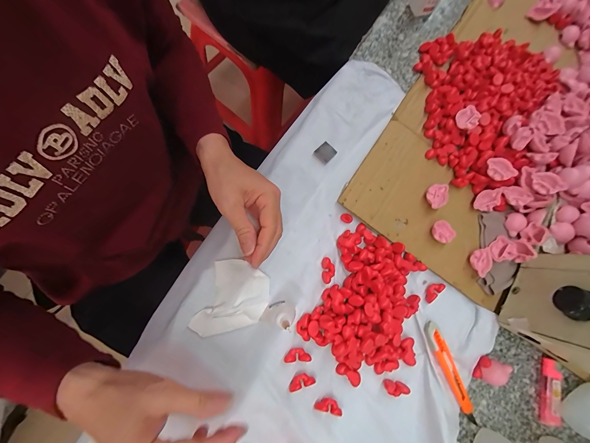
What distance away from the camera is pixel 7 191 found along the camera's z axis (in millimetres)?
195

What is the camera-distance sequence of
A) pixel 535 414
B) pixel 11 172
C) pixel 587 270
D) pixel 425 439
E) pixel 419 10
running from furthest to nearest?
pixel 419 10 > pixel 535 414 > pixel 425 439 > pixel 587 270 > pixel 11 172

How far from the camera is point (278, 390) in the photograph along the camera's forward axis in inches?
12.24

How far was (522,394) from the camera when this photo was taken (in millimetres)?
353

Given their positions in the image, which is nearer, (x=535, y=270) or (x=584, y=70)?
(x=535, y=270)

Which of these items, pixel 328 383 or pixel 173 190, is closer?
pixel 328 383

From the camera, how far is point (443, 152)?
37.1 cm

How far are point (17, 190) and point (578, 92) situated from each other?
2.226ft

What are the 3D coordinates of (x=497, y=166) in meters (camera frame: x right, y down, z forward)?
(0.263, -0.071, 0.348)

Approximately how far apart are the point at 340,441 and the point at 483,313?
24.0 centimetres

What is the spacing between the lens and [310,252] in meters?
0.340

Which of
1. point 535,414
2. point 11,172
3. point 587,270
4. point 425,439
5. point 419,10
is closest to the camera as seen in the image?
point 11,172

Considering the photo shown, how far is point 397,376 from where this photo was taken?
33.1 centimetres

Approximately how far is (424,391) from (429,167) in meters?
0.290

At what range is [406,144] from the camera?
38.0 centimetres

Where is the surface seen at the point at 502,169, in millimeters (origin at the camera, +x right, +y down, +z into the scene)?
(268, -67, 347)

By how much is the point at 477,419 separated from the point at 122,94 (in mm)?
536

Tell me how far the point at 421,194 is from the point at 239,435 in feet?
1.109

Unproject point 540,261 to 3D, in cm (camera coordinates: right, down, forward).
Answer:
(30.3, 4.9, 33.1)

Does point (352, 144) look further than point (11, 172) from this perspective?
Yes

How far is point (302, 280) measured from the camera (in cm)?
33.8

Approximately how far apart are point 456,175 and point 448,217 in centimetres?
6.2

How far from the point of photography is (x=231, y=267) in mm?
322
